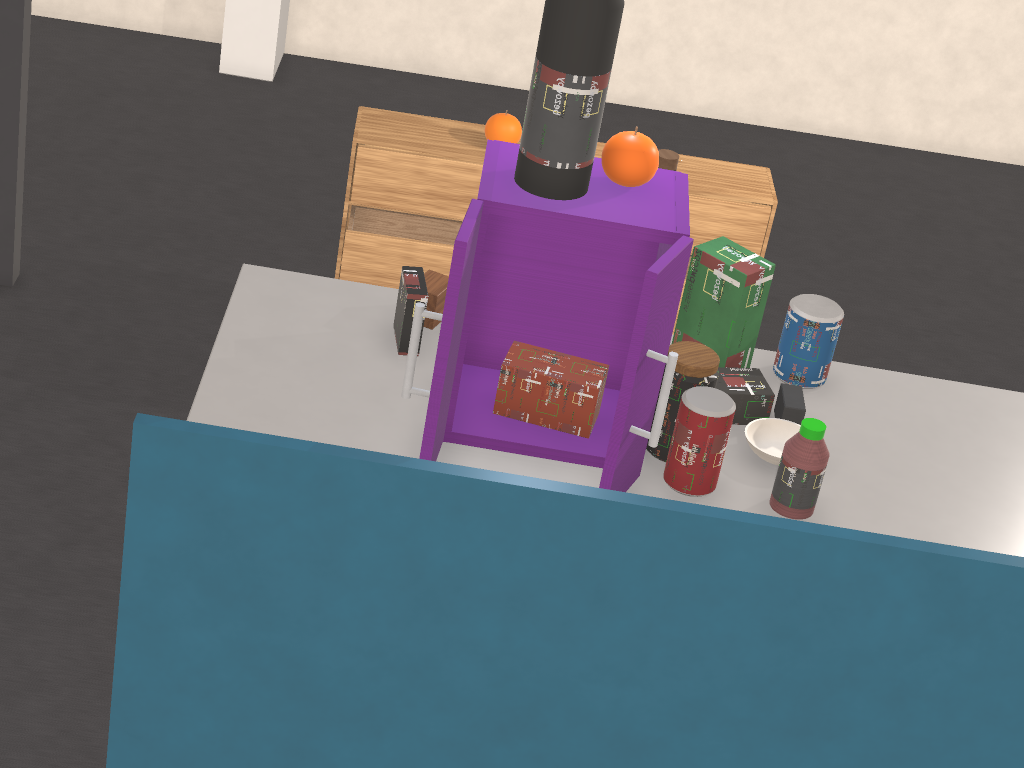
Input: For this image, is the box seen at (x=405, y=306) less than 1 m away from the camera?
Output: no
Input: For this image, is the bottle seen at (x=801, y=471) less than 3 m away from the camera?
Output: yes
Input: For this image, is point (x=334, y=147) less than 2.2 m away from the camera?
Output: no
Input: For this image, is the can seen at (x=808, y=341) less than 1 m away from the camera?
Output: no
